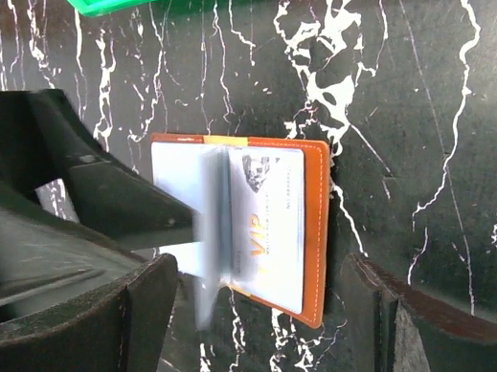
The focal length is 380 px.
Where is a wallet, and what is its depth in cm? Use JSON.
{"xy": [256, 191], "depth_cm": 22.2}
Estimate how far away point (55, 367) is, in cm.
6.4
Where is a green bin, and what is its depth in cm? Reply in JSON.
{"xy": [94, 0], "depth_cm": 24.1}
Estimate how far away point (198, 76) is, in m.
0.25
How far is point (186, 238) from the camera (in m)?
0.23
